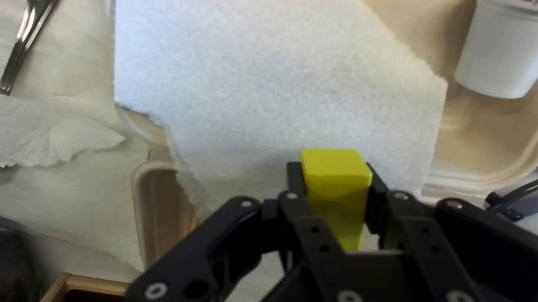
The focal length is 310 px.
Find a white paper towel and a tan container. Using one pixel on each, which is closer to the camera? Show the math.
White paper towel: at (285, 84), depth ≈ 17.3 cm
Tan container: at (475, 151), depth ≈ 19.5 cm
Depths: 17.3 < 19.5
Closer: white paper towel
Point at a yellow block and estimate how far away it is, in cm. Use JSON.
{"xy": [336, 188], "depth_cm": 14.2}
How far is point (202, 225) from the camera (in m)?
0.107
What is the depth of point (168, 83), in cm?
16.4
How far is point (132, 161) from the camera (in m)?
0.227
